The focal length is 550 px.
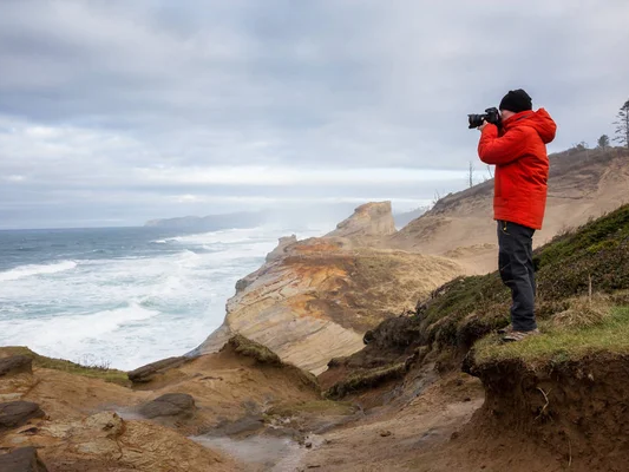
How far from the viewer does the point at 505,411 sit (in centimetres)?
432

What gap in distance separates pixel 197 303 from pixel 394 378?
22.5 meters

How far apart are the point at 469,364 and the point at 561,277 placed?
2970 millimetres

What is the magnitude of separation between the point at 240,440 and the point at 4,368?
3.18 m

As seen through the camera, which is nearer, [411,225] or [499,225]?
[499,225]

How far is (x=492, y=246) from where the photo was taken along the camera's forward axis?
3133 cm

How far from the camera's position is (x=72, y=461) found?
4.46m

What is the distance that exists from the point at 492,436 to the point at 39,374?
19.4 feet

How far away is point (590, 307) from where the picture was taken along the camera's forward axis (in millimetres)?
4602

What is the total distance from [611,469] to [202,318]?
968 inches

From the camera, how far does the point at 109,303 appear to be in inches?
1207

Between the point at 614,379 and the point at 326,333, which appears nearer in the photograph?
the point at 614,379

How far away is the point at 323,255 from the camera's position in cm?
2344

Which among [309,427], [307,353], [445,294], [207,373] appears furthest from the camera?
[307,353]

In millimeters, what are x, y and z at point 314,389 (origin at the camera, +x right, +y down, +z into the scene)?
(-2, 2913, 10315)

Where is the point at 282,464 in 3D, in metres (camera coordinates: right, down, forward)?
(-0.34, 2.40, 5.72)

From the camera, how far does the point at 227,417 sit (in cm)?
755

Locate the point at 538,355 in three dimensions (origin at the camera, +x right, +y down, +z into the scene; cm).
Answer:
(162, 87, 399)

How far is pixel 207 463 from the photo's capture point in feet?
17.6

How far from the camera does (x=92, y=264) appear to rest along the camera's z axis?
57.2m

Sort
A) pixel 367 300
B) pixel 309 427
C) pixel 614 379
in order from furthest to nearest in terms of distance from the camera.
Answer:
pixel 367 300, pixel 309 427, pixel 614 379

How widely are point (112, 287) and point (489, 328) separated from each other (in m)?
35.1

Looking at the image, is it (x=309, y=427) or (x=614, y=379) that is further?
(x=309, y=427)
